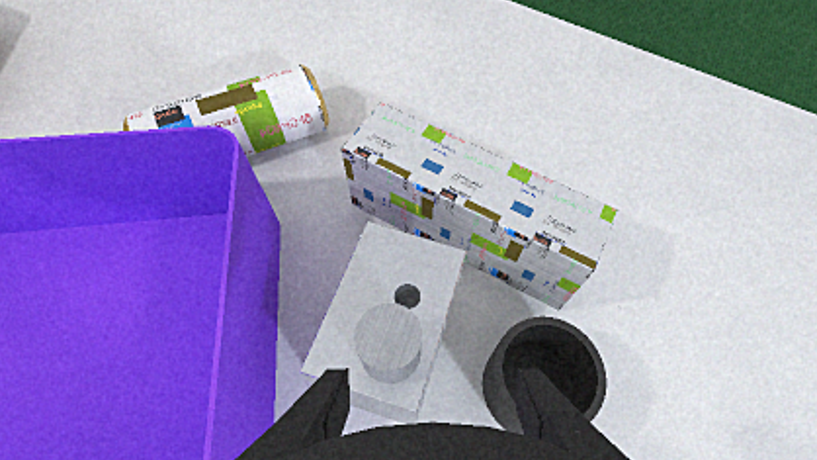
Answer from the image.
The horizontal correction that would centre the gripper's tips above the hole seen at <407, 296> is 58 mm.
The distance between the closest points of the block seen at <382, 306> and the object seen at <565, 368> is 31 mm.
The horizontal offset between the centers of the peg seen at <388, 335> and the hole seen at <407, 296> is 30 mm.
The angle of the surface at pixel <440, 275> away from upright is 90 deg.
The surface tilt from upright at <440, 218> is 0 deg.
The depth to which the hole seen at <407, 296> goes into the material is 19 mm.
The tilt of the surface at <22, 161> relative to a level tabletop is 90 deg.
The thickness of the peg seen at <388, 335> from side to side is 29 mm.
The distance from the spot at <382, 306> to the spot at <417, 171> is 105 mm.
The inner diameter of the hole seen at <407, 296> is 14 mm.
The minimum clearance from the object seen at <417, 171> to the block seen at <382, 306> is 26 mm.
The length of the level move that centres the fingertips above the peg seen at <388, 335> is 33 mm.
